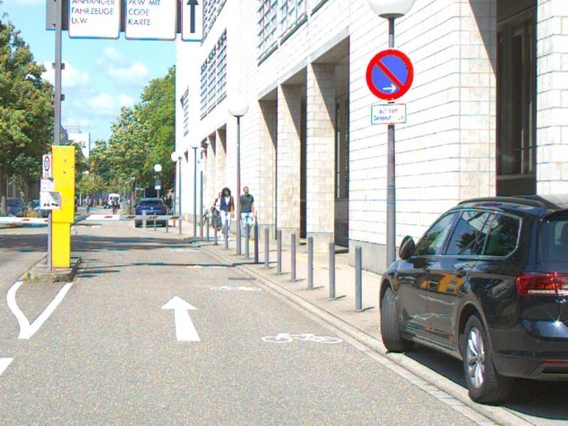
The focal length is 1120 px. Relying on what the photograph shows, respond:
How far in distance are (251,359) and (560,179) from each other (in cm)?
463

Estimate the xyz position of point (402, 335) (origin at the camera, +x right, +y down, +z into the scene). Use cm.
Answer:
(116, 116, 1130)

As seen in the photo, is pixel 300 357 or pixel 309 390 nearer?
pixel 309 390

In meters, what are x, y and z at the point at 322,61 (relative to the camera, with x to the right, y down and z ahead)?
(0.98, -3.74, 29.30)

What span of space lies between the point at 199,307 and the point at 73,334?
11.4 feet

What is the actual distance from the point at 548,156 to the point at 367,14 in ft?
32.9

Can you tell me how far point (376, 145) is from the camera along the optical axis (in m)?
22.1

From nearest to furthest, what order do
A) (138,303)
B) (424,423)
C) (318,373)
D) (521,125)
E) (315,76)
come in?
(424,423)
(318,373)
(138,303)
(521,125)
(315,76)

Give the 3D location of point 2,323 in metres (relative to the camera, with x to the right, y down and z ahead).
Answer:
(-3.34, 1.26, 13.06)

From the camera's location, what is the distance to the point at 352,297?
1705 cm

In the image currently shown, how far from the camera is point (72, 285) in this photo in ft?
61.0

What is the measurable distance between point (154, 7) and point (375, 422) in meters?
15.8

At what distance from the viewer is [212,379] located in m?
9.44

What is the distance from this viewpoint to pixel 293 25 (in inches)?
1299

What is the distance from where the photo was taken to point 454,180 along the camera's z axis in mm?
17168

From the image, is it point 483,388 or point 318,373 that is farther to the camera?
point 318,373

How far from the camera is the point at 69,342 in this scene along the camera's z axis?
1157cm

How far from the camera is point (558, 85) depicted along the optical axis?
13.4 meters

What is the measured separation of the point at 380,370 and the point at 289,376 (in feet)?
3.24

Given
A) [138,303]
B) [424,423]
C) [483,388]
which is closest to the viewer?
[424,423]

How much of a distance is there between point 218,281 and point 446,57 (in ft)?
19.6

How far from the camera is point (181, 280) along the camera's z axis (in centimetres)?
2064

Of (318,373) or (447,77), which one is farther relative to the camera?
(447,77)
